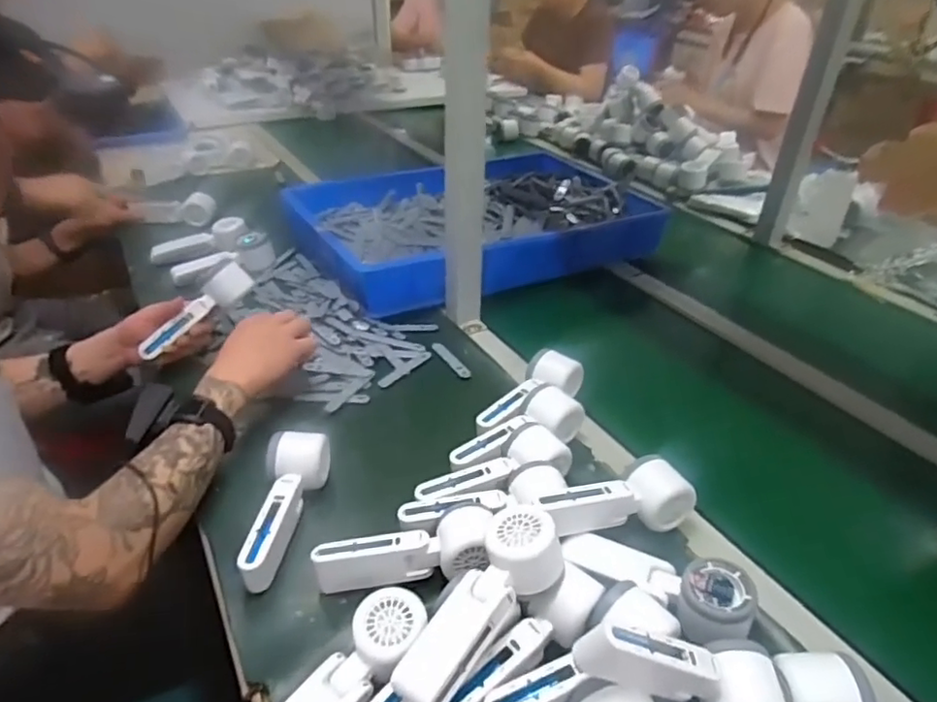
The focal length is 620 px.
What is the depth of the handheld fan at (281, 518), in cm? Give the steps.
Endpoints: (305, 432), (261, 593)
True size ≈ 16.1 cm
Size in pixels = √((305 − 261)² + (593 − 432)²) = 167 px
Depth = focal length × true size / size in pixels = 620 × 16.1 / 167 = 59.8 cm
